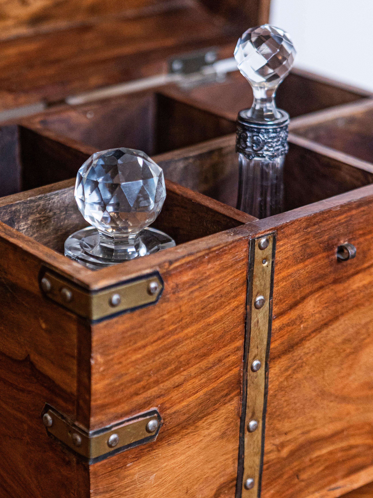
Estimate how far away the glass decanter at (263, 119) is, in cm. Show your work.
Opposite edges: (264, 24), (264, 217)
True span ~ 11.2 cm
Apparent span = 217 - 24 = 193 px
Focal length ~ 1600 px
Depth = focal length * true span / apparent span = 1600 * 11.2 / 193 = 92.8 cm
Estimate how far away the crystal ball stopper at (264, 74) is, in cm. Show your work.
Opposite edges: (271, 25), (250, 121)
True span ~ 5.7 cm
Apparent span = sqrt((271 - 250)**2 + (121 - 25)**2) = 98 px
Depth = focal length * true span / apparent span = 1600 * 5.7 / 98 = 93.1 cm
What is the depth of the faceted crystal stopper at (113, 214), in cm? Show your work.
Opposite edges: (119, 147), (119, 262)
True span ~ 6.2 cm
Apparent span = 262 - 147 = 115 px
Depth = focal length * true span / apparent span = 1600 * 6.2 / 115 = 86.3 cm
